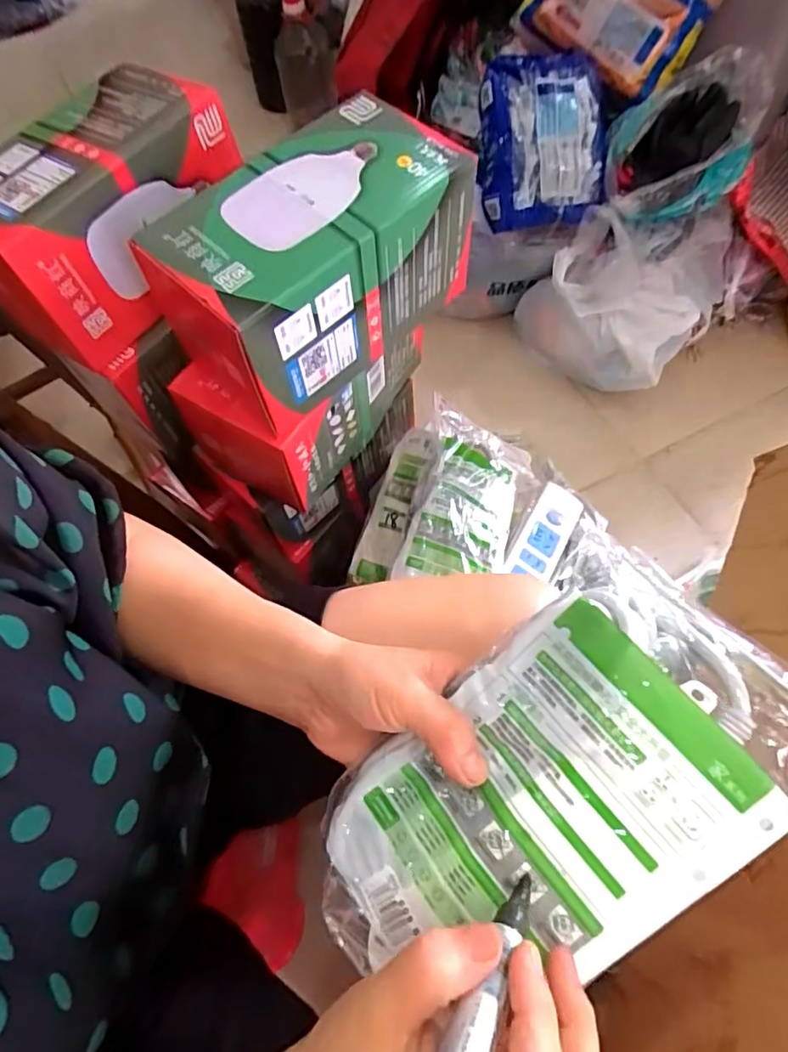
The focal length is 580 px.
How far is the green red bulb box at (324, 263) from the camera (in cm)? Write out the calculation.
Opposite edges: (185, 348), (474, 158)
True span ≈ 26.6 cm
Span in pixels = √((474 − 185)² + (348 − 158)²) = 346 px
Depth = focal length × true span / span in pixels = 580 × 26.6 / 346 = 44.6 cm
